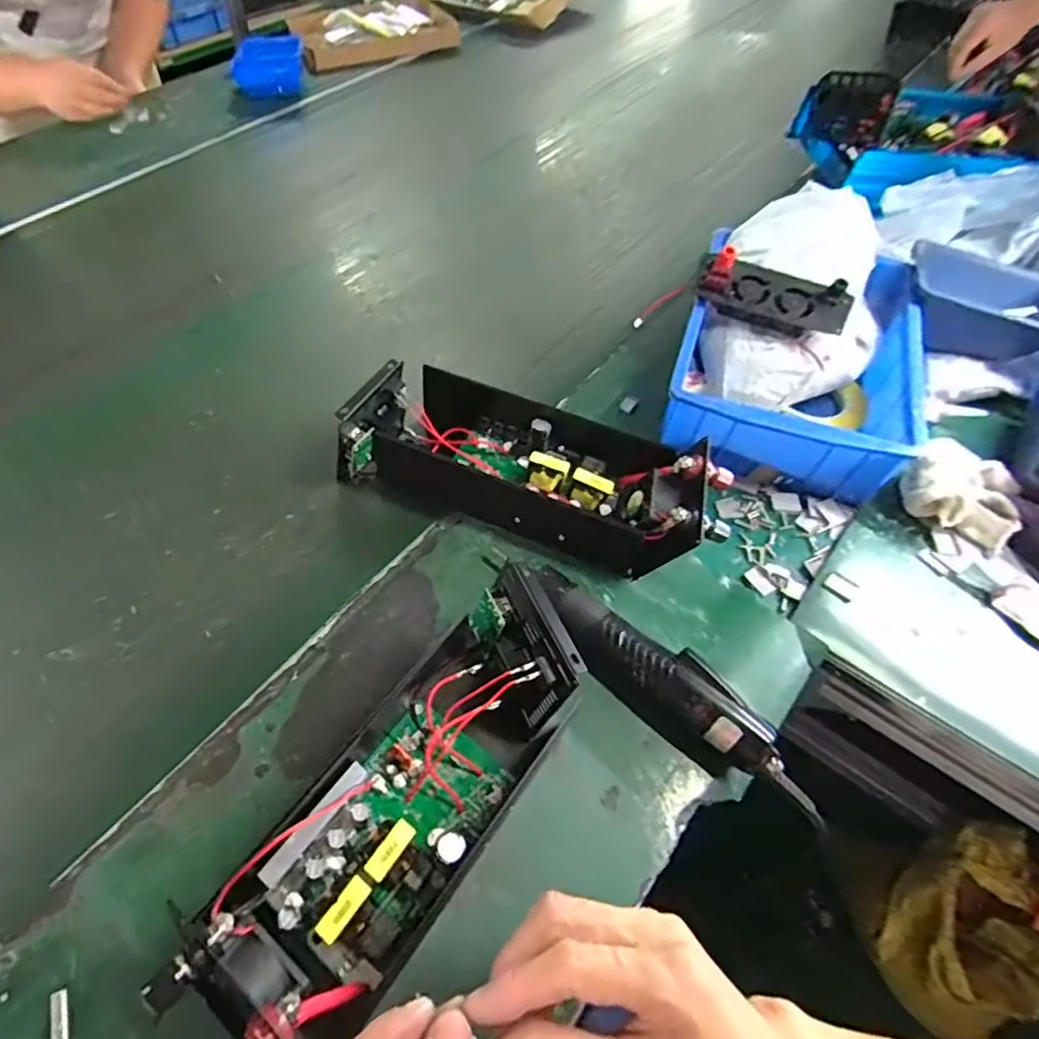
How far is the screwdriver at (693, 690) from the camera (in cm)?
44.9
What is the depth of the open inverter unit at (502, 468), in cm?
55.2
